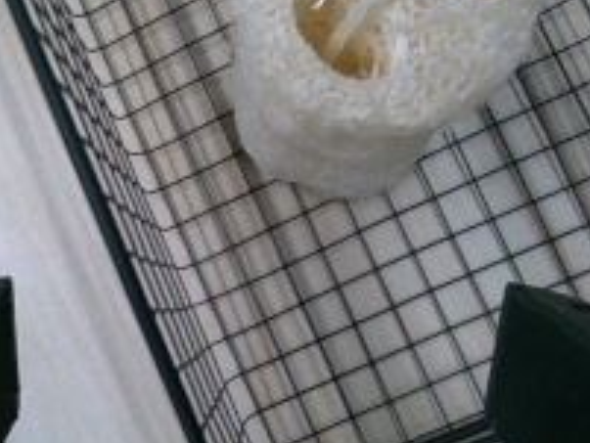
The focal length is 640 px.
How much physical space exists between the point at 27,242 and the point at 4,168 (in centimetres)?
2.7

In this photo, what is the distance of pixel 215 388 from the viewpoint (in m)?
0.20

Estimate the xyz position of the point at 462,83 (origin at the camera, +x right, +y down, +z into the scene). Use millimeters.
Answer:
(32, -27, 137)

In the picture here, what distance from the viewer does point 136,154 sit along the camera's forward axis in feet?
0.68

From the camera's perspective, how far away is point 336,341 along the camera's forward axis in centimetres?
20.4

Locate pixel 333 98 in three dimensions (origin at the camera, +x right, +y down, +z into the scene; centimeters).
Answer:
(0.7, -2.5, 13.3)

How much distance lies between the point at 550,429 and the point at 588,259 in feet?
0.45

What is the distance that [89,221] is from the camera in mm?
206

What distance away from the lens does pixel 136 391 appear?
20.0cm

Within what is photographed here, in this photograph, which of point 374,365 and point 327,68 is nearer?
point 327,68

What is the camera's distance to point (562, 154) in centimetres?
21.4

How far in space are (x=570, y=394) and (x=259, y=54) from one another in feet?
0.28

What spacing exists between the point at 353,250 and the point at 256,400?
0.06 meters

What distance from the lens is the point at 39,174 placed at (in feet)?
0.68

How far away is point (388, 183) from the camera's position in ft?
0.64

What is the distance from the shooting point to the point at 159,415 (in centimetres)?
19.9

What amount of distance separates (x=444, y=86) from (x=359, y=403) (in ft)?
0.35

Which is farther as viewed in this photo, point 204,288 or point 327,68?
point 204,288

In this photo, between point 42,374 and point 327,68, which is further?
point 42,374

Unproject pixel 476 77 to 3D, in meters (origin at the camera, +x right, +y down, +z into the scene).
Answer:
(0.035, -0.029, 0.137)

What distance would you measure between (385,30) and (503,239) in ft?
0.32
